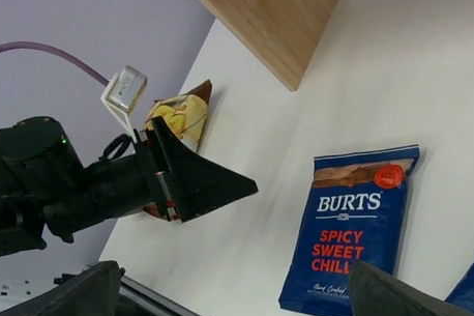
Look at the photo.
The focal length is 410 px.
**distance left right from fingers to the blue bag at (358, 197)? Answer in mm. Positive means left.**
-134

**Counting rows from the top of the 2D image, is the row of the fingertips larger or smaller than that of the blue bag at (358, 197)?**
larger

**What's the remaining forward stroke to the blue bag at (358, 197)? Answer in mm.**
218

